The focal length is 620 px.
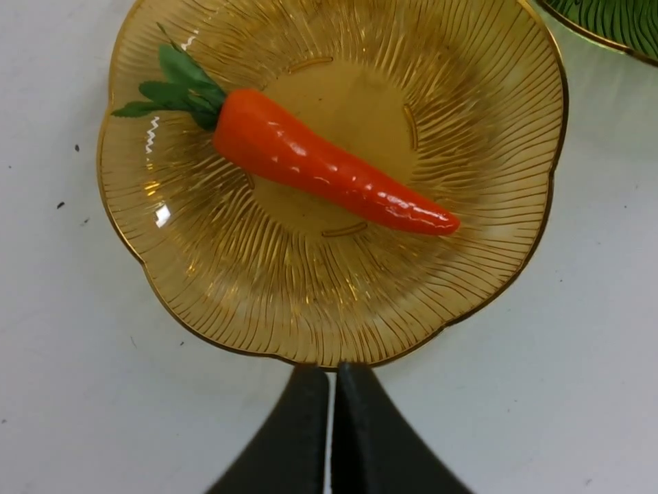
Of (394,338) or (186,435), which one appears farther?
(186,435)

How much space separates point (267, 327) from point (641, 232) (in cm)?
20.8

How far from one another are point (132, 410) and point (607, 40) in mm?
335

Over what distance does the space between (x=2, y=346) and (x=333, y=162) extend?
24.8 cm

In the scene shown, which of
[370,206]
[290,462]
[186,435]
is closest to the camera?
[290,462]

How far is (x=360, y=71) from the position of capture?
1.177 feet

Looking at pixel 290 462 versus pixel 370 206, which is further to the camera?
pixel 370 206

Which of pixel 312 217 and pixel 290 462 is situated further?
pixel 312 217

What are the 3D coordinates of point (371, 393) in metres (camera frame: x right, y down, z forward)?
(0.007, 0.024, 0.101)

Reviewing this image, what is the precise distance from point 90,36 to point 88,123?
55 millimetres

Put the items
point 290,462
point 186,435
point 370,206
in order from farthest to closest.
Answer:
point 186,435 > point 370,206 > point 290,462

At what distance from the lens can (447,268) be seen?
0.336 m

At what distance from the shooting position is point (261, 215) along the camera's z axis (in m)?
0.362

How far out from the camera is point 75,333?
0.387m

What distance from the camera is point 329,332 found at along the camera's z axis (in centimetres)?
33.9

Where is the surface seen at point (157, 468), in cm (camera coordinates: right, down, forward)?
(-10.5, 13.5, 37.6)

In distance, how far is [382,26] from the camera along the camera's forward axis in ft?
1.163

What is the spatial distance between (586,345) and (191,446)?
235mm

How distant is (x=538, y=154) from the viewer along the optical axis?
0.316 meters

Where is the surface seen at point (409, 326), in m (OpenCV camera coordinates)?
(0.042, 0.042, 0.326)

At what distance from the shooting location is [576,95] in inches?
13.52

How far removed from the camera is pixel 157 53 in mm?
344

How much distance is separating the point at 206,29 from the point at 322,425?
0.311 meters
